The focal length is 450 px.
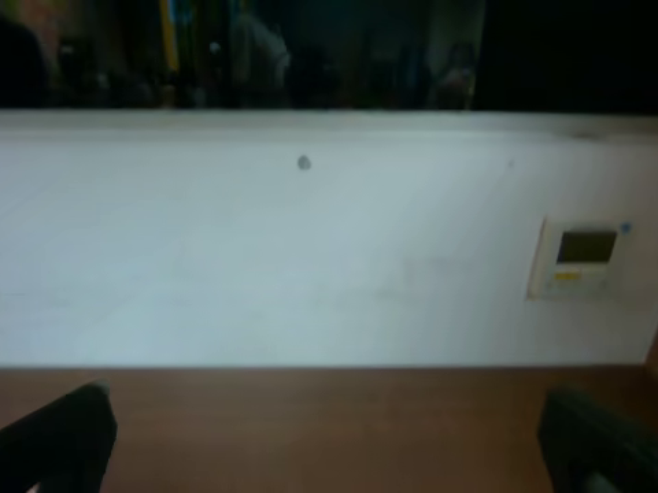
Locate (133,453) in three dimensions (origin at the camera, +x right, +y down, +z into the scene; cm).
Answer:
(-24.8, 26.4, 56.0)

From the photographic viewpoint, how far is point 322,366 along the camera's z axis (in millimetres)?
722

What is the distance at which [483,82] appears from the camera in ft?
1.96

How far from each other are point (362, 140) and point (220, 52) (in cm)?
21.7

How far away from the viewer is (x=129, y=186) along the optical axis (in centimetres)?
59.4

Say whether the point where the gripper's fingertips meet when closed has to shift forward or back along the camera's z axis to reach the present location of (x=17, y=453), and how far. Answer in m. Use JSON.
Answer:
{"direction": "back", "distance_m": 0.029}

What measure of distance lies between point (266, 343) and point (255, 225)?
197mm

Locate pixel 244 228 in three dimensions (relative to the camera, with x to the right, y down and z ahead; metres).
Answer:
(-0.118, -0.026, 0.624)

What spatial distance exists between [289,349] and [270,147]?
32.0 cm

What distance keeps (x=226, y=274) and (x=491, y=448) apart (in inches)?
16.89

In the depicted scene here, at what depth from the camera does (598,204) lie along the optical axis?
24.25 inches

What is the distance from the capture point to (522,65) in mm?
590

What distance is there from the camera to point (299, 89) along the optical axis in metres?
0.59

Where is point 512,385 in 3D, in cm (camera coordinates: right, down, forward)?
(28.3, 21.6, 69.0)

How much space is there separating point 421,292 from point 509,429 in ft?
0.72

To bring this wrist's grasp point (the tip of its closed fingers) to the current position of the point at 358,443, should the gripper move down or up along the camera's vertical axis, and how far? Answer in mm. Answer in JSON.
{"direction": "down", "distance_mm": 223}

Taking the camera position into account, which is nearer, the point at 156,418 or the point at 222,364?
the point at 156,418

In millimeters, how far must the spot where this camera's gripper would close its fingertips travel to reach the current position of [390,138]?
521

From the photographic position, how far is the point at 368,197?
2.004ft

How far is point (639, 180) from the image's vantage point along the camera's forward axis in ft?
1.98

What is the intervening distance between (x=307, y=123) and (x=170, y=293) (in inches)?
12.58

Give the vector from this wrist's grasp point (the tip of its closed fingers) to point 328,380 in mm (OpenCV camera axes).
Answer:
(0, 174, 599)

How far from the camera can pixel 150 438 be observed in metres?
0.58

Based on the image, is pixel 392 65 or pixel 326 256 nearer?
pixel 392 65

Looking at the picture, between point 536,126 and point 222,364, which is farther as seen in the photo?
point 222,364
